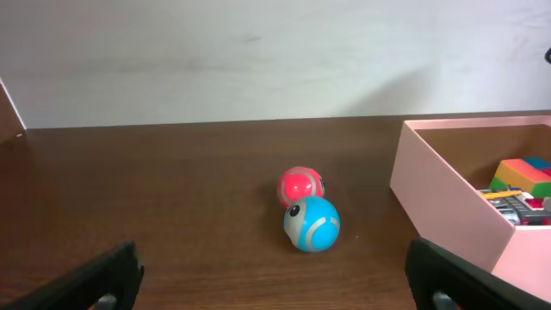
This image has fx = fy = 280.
If you ran np.flipud on the photo, which side would the multicoloured cube at (525, 173) appear on, left or right?
Answer: right
Scanning the photo from top to bottom, do you reach the blue ball at (312, 220) before the multicoloured cube at (525, 173)?
Answer: no
If the blue ball at (312, 220) tows the multicoloured cube at (525, 173) behind it, which way is the pair heading in the image, left or right?
Answer: left
